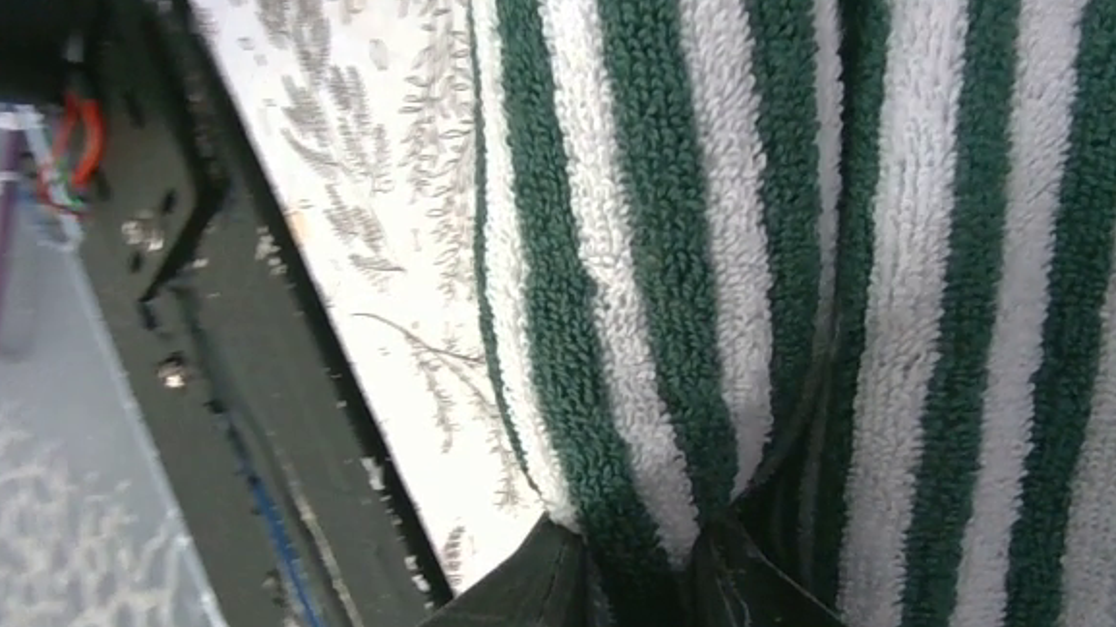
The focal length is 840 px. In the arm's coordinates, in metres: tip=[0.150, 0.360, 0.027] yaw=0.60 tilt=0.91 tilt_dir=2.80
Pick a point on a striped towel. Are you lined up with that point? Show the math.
Striped towel: at (1029, 188)
Spot straight below the gripper: (717, 471)
Error right in the picture ≈ 0.059 m
Error up in the picture ≈ 0.053 m
Picture right, in the arm's axes = (cos(yaw), sin(yaw)) = (cos(0.60), sin(0.60)) = (0.825, 0.565)
Picture up, in the arm's axes = (-sin(yaw), cos(yaw)) = (-0.565, 0.825)
Move = error right × picture right + error up × picture up = 0.059 × (0.825, 0.565) + 0.053 × (-0.565, 0.825) = (0.019, 0.077) m
Target = tip + move = (0.150, 0.360) + (0.019, 0.077) = (0.169, 0.437) m
Distance to move = √(0.019² + 0.077²) = 0.079 m
Lined up (within 0.02 m)? 0.079 ≥ 0.02, so no
